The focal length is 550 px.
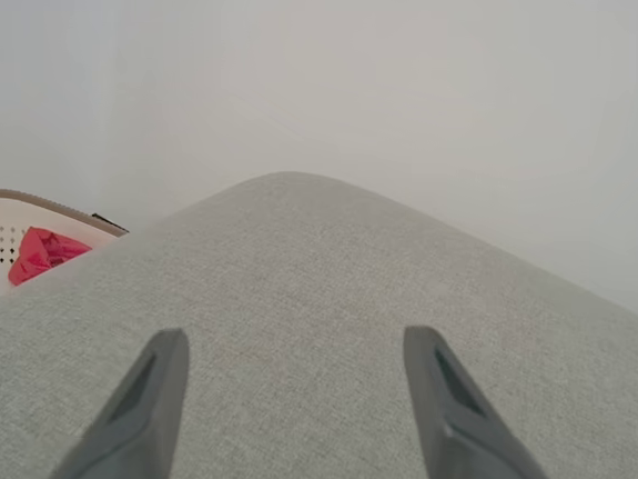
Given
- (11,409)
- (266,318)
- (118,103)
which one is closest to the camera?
(11,409)

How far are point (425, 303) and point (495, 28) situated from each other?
1.245 ft

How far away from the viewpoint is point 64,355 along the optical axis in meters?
0.267

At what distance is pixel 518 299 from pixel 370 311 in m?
0.126

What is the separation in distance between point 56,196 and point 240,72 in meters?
0.360

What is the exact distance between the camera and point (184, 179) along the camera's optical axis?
852 mm

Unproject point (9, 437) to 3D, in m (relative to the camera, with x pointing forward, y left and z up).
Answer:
(0.227, 0.133, -0.085)

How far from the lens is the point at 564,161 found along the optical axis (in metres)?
0.638

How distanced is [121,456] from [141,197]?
87.1 cm

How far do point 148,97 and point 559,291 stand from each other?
63.3cm

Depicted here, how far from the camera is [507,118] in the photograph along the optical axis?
639mm

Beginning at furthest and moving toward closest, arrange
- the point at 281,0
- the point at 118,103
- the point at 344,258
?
1. the point at 118,103
2. the point at 281,0
3. the point at 344,258

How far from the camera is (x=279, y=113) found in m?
0.744

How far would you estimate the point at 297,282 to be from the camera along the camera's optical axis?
0.353m

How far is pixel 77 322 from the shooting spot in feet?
0.942

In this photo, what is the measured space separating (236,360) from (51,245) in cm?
50.1

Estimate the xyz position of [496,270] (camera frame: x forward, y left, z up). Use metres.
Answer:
(0.432, -0.138, -0.025)

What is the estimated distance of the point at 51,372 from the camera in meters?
0.256

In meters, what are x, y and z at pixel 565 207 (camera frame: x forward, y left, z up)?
(0.657, -0.292, 0.038)

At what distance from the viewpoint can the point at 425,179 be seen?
70.6 centimetres

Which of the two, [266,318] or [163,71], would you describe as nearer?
[266,318]

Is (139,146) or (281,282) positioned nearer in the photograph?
(281,282)

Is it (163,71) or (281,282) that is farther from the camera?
(163,71)
